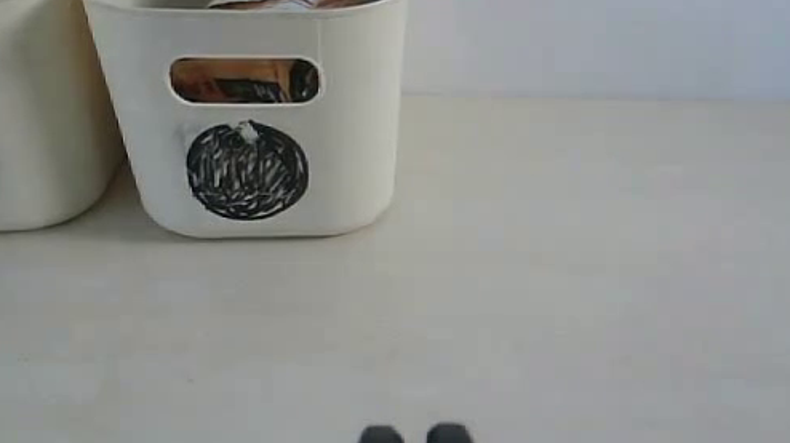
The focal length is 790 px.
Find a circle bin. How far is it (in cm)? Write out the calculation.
Pixel: (349, 111)
Opposite edges: (107, 78), (400, 78)
Span in the image = 400 - 107 = 293 px
Real span ≈ 15.6 cm
Depth = focal length · real span / span in the image = 790 · 15.6 / 293 = 42.1 cm
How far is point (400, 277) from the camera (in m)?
0.459
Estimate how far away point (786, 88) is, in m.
0.666
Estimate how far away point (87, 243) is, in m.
0.479
